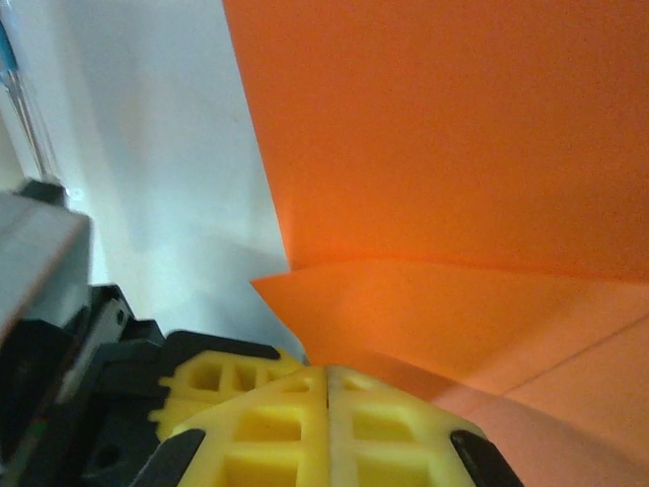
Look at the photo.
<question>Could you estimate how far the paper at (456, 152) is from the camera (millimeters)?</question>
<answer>It's 81 millimeters away.</answer>
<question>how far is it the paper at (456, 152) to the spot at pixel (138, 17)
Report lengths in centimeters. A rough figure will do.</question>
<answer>Close to 15 centimeters.</answer>
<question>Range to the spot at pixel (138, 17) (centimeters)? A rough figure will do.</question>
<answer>About 16 centimeters from the camera.</answer>
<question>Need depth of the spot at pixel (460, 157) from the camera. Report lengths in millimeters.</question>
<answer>80 millimeters or so.</answer>
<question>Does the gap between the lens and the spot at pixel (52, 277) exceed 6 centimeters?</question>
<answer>Yes.</answer>
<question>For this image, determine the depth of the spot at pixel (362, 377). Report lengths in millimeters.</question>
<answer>Approximately 82 millimeters.</answer>
